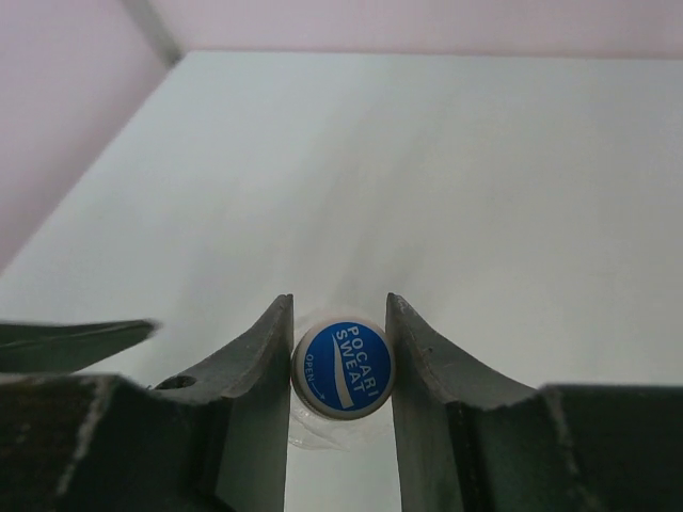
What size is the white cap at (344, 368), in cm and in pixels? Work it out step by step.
Actual size ≈ 2.8 cm
Opposite edges: (292, 368), (394, 368)
Apparent size = 394 - 292 = 102 px
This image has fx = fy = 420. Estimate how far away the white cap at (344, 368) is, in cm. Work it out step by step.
Distance from the camera = focal length * actual size / apparent size = 420 * 2.8 / 102 = 11.5 cm
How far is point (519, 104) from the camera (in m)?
0.514
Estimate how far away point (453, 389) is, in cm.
7.0
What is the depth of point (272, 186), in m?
0.544
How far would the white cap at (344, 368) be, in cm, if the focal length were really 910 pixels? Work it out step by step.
Distance from the camera = focal length * actual size / apparent size = 910 * 2.8 / 102 = 25.0 cm
